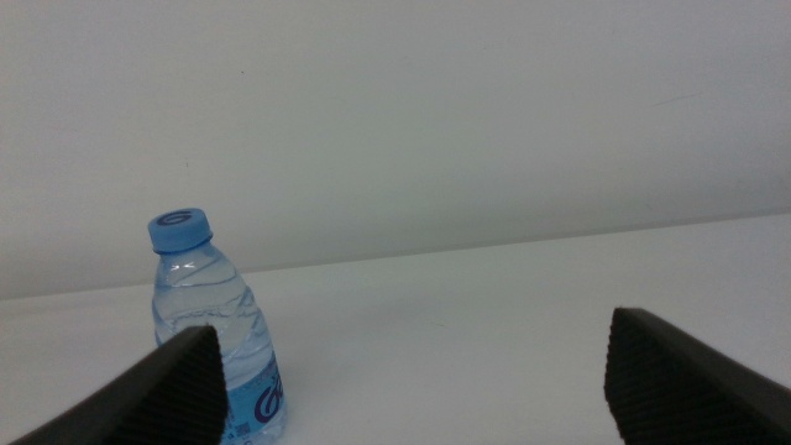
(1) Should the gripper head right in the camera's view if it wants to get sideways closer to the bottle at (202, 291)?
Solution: no
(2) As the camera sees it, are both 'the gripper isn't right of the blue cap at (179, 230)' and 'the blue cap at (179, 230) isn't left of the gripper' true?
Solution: no
